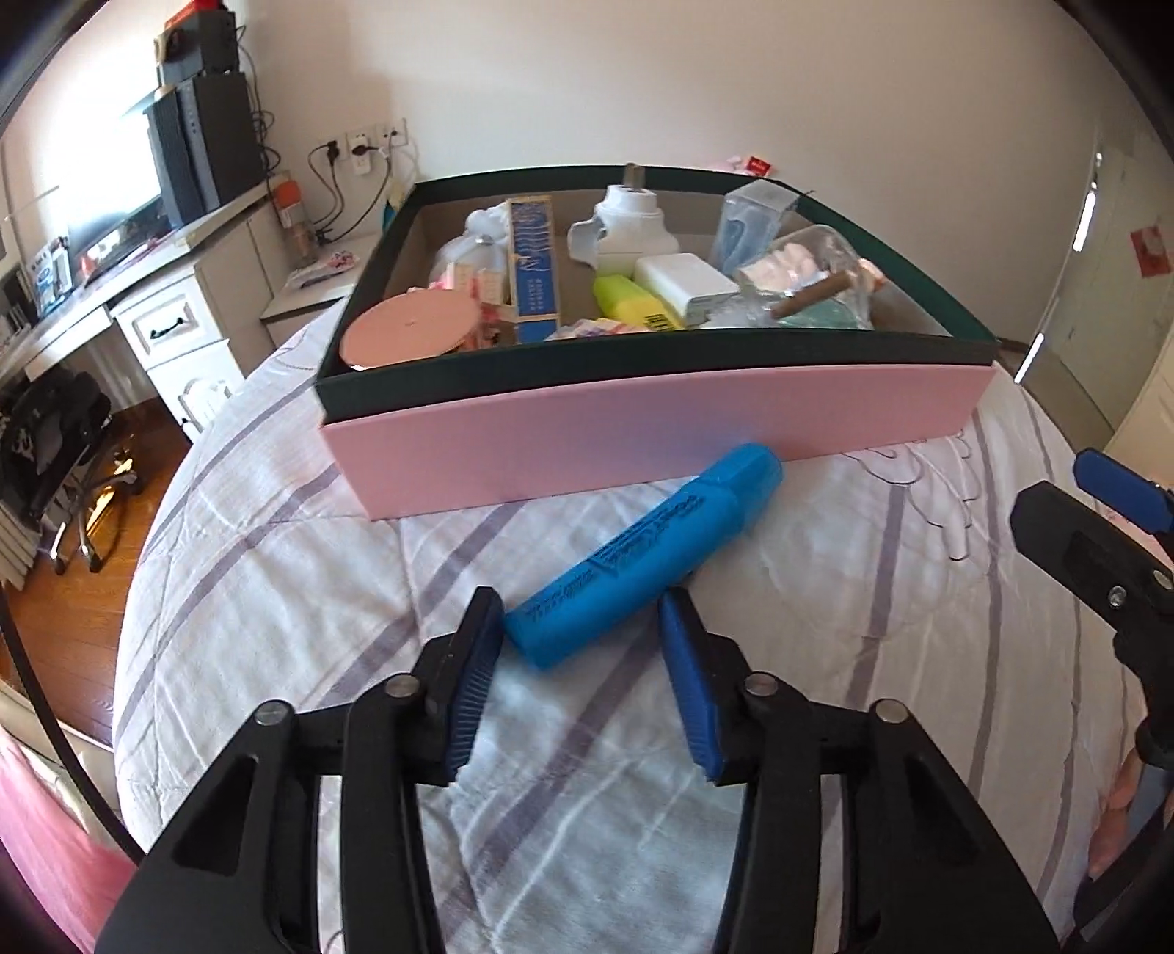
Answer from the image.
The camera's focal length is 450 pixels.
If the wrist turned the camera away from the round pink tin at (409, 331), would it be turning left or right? right
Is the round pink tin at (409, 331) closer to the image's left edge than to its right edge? yes
